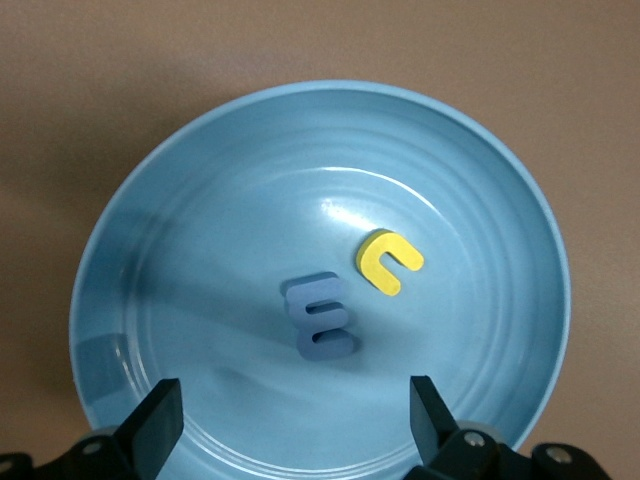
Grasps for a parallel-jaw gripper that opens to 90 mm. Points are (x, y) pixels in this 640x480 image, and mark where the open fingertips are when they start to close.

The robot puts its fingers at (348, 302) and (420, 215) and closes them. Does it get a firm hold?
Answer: Yes

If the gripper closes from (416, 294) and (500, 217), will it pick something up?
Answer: No

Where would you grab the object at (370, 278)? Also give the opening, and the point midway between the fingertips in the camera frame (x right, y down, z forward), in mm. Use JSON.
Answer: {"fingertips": [[342, 225], [421, 290]], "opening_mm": 47, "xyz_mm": [26, 7, 167]}

